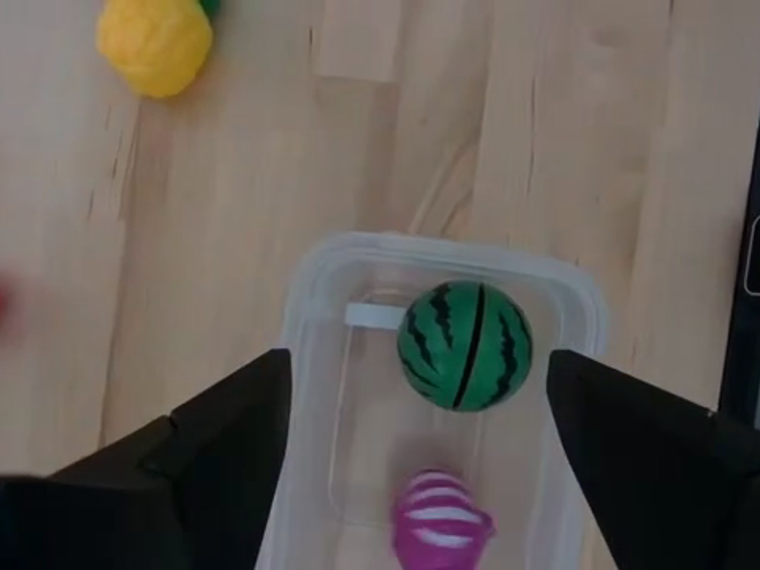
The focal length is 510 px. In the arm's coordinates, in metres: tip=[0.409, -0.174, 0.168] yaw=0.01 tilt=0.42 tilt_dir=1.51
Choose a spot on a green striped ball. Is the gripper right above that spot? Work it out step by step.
Green striped ball: at (463, 344)
Going straight down, the gripper lands at: (387, 348)
Offset right in the picture ≈ 0.029 m
Offset up in the picture ≈ 0.005 m
Picture right, in the arm's axes = (cos(yaw), sin(yaw)) = (cos(0.01), sin(0.01)) = (1.000, 0.010)
Picture up, in the arm's axes = (-sin(yaw), cos(yaw)) = (-0.010, 1.000)
Move = offset right · picture right + offset up · picture up = 0.029 · (1.000, 0.010) + 0.005 · (-0.010, 1.000) = (0.029, 0.005) m
Target = tip + move = (0.409, -0.174) + (0.029, 0.005) = (0.438, -0.169) m
Distance to move = √(0.029² + 0.005²) = 0.029 m
Lined up (within 0.02 m)? 0.029 ≥ 0.02, so no
